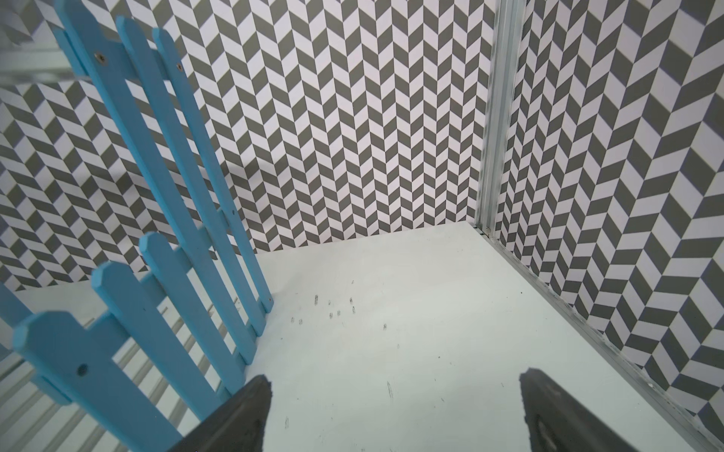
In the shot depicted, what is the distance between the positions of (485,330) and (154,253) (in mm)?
330

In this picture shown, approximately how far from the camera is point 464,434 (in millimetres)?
218

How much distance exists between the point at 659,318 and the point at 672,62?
231 mm

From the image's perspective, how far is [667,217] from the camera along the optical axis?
0.800ft

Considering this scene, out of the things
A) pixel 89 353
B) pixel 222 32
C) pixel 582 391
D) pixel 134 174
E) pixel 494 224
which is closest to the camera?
pixel 89 353

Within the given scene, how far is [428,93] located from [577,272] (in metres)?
0.347

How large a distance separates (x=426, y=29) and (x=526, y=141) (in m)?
0.230

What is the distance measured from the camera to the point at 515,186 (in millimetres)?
448

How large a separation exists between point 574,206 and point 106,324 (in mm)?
470

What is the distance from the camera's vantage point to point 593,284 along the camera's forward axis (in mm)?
329

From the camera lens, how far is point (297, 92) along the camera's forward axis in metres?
0.402

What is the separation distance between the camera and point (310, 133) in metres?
0.431

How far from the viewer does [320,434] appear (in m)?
0.224

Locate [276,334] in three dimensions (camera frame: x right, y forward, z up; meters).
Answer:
(-0.128, 0.317, -0.116)

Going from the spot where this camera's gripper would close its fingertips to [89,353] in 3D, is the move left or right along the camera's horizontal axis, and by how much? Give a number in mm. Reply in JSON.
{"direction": "left", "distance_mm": 149}

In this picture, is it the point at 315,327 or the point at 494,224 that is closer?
the point at 315,327

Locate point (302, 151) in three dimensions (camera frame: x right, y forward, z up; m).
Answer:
(-0.131, 0.441, 0.137)

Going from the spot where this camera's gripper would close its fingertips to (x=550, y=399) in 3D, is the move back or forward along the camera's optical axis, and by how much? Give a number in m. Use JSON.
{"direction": "back", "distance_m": 0.020}

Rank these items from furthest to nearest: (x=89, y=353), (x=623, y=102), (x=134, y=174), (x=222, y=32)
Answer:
(x=134, y=174)
(x=222, y=32)
(x=623, y=102)
(x=89, y=353)

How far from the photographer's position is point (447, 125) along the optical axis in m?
0.470

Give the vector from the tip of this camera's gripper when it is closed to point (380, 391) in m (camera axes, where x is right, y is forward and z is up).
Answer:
(-0.002, 0.158, -0.095)

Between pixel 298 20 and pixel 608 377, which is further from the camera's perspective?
pixel 298 20

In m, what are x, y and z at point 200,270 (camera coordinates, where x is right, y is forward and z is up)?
(-0.150, 0.213, -0.028)

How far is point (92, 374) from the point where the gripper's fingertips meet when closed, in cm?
15.0

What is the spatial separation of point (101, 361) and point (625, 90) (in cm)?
47.0

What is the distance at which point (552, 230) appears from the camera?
1.260 ft

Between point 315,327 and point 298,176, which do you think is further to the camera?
point 298,176
